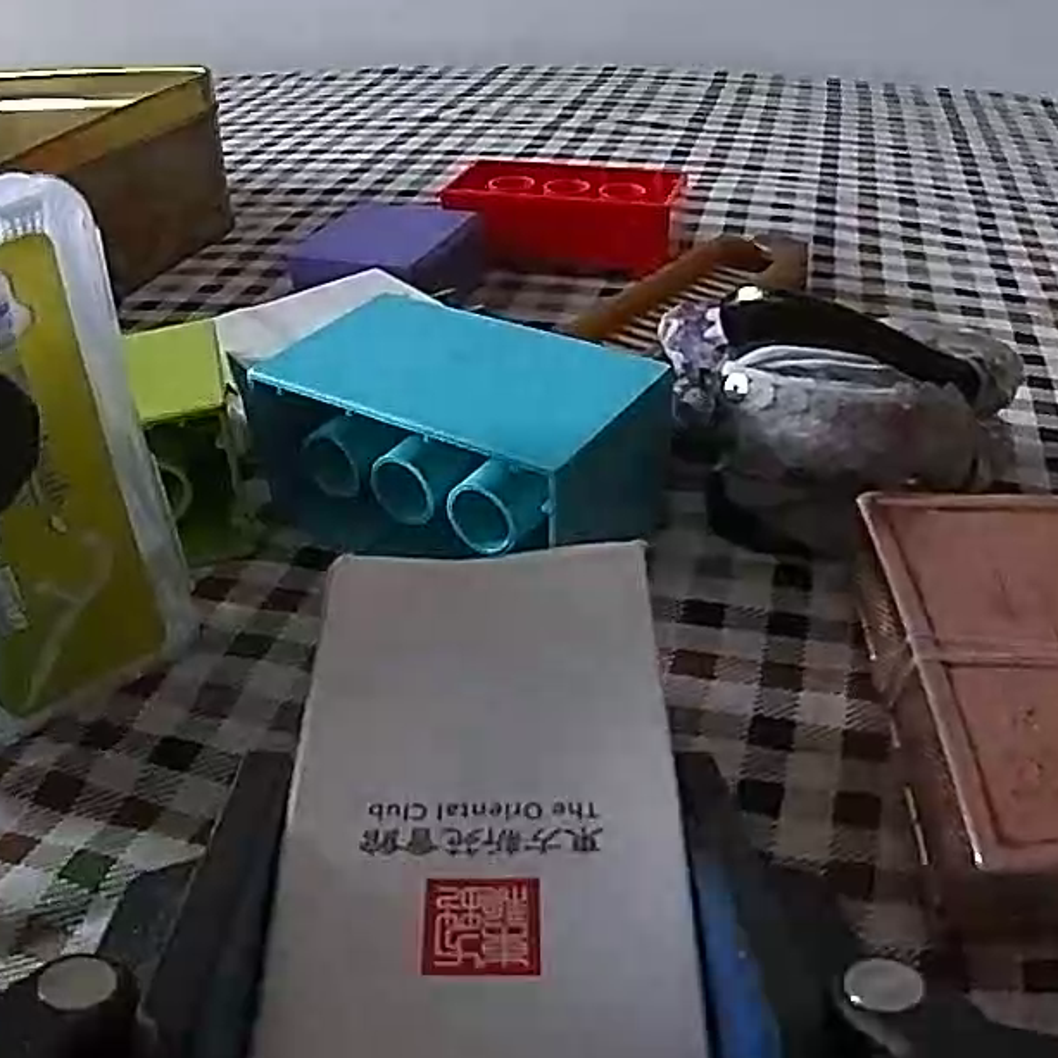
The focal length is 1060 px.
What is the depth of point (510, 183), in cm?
28.5
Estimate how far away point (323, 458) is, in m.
0.177
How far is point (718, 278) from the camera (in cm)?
24.5
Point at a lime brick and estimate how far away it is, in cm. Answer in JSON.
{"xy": [192, 425], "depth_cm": 17.6}
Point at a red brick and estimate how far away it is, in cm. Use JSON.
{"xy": [572, 209], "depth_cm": 26.9}
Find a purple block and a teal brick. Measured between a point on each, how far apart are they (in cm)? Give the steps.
Purple block: pixel (390, 252), depth ≈ 25.1 cm
Teal brick: pixel (459, 442), depth ≈ 15.7 cm
Gap in the image plane ≈ 5.5 cm
Depth gap = 25.1 − 15.7 = 9.4 cm
Total distance = √(gap in the image plane² + depth gap²) = √(5.5² + 9.4²) = 10.9 cm
